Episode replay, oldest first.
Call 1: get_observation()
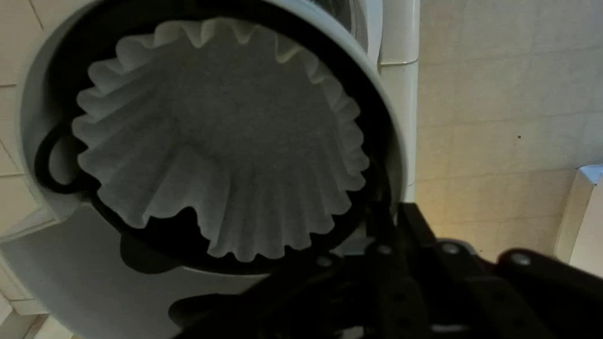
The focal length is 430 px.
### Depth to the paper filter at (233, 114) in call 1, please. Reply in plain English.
Estimated at 8.7 inches.

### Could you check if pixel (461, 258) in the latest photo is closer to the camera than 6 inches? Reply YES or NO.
YES.

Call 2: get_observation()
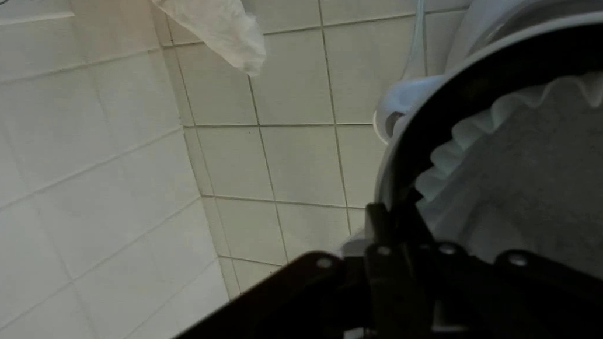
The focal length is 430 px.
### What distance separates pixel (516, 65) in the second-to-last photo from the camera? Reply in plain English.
The depth is 53.1 inches.

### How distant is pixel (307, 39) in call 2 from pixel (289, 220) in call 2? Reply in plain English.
Around 9.9 inches.

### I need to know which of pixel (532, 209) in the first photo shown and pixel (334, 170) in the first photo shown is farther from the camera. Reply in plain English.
Pixel (532, 209) in the first photo shown sits farther back.

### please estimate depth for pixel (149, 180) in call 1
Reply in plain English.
7.9 inches or so.

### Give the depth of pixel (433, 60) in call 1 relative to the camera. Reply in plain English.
Maybe 53.8 inches.

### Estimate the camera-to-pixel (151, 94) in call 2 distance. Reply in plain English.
About 22.9 inches from the camera.

